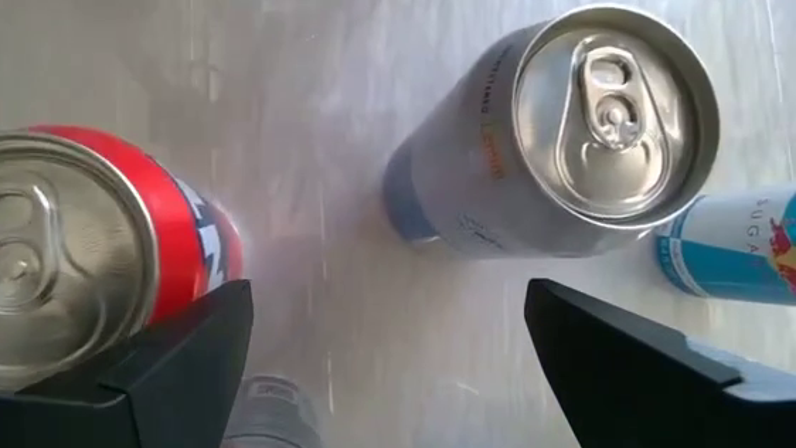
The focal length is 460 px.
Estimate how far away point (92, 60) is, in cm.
21.2
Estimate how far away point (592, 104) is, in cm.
10.6
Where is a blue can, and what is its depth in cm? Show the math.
Position in the image: (725, 245)
Edges: (725, 196), (725, 298)
Span in pixels = 298 - 196 = 102 px
Physical span ~ 4.7 cm
Depth = focal length * physical span / span in pixels = 460 * 4.7 / 102 = 21.2 cm
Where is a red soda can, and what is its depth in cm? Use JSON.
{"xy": [61, 244], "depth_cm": 8.6}
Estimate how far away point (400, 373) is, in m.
0.21
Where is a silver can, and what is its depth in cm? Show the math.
Position in the image: (555, 160)
Edges: (508, 35), (588, 254)
Span in pixels = sqrt((588 - 508)**2 + (254 - 35)**2) = 233 px
Physical span ~ 5.7 cm
Depth = focal length * physical span / span in pixels = 460 * 5.7 / 233 = 11.3 cm
